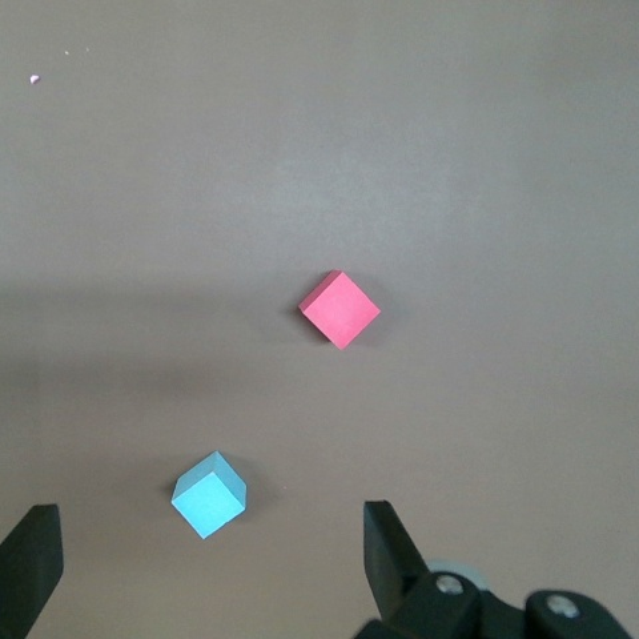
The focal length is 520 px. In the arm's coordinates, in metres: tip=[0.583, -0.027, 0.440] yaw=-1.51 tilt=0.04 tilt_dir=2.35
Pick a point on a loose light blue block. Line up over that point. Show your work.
Loose light blue block: pixel (208, 490)
Spot straight below the gripper: (246, 319)
Gap right in the image ~ -0.043 m
Gap up in the image ~ -0.184 m
Image right, in the arm's axes = (cos(yaw), sin(yaw)) = (cos(-1.51), sin(-1.51)) = (0.061, -0.998)
Image up, in the arm's axes = (-sin(yaw), cos(yaw)) = (0.998, 0.061)
Move = gap right * image right + gap up * image up = -0.043 * (0.061, -0.998) + (-0.184) * (0.998, 0.061) = (-0.186, 0.032) m
Target = tip + move = (0.583, -0.027) + (-0.186, 0.032) = (0.397, 0.005) m
Length of the move = sqrt((-0.186)**2 + 0.032**2) = 0.189 m
Lined up already (within 0.02 m)? 0.189 >= 0.02, so no
